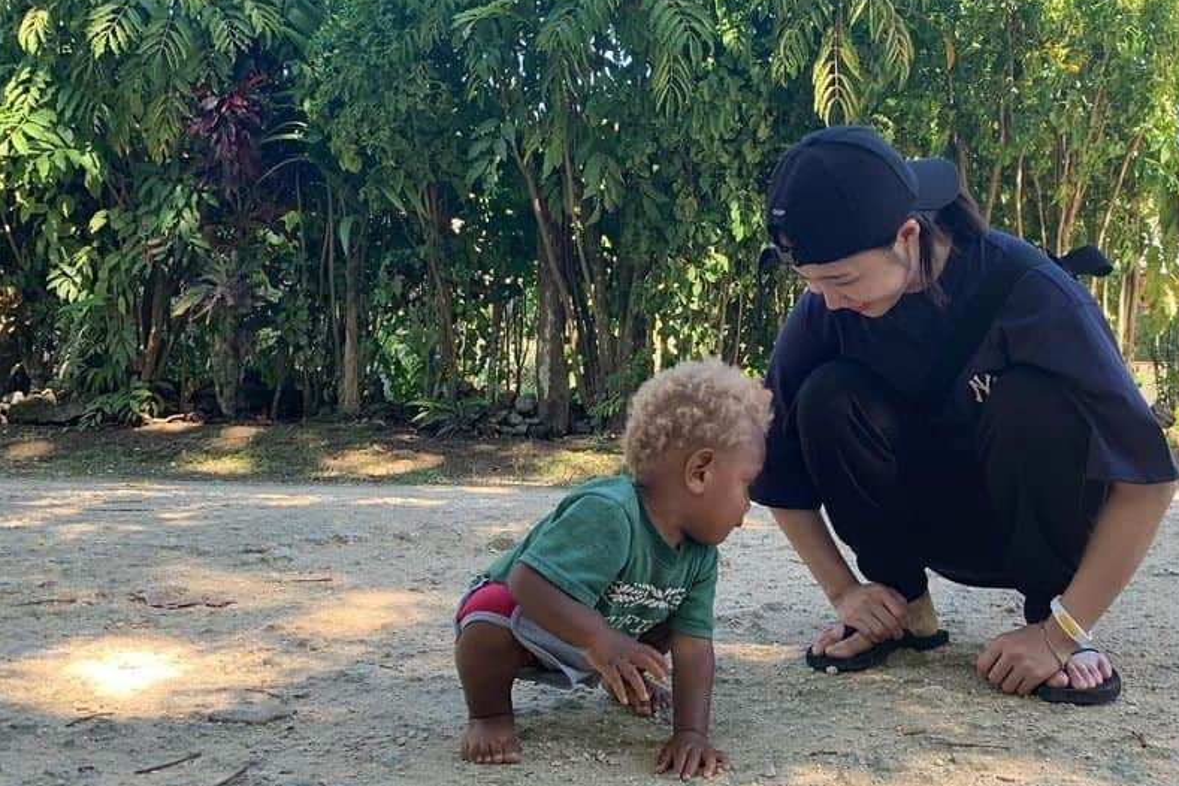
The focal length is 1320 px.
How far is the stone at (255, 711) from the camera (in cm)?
261.5
